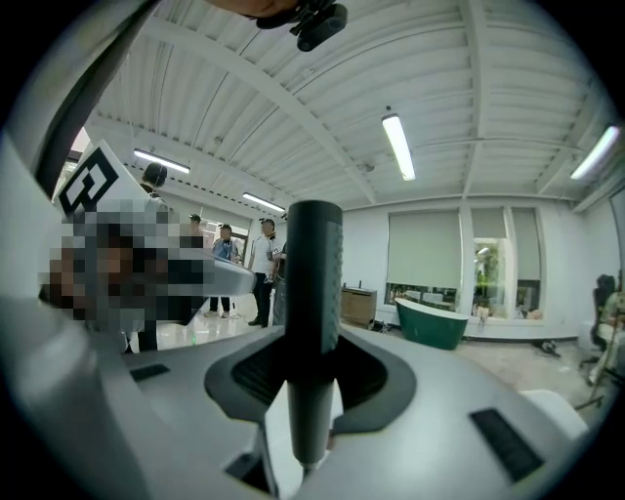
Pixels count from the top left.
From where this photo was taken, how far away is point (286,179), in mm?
about 2870 mm
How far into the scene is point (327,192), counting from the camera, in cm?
about 328.1 cm
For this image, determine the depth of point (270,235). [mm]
about 2385 mm
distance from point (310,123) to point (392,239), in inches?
about 106.7 in
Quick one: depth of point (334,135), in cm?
about 169.5 cm
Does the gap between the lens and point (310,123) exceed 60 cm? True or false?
true
